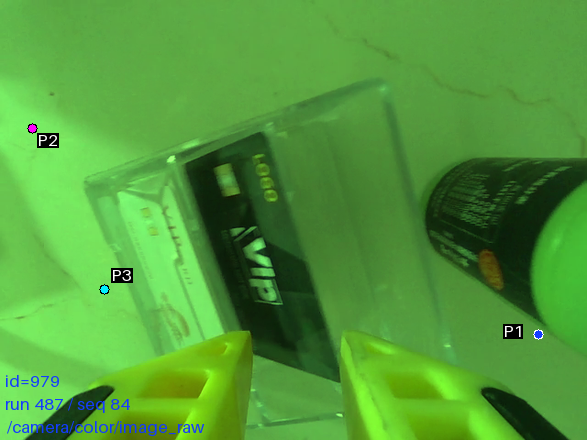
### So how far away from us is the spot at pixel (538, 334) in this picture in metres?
around 0.173 meters

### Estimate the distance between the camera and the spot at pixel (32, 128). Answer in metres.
around 0.158 meters

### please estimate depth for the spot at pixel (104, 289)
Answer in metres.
around 0.171 meters

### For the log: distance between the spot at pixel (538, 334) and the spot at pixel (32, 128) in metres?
around 0.254 meters

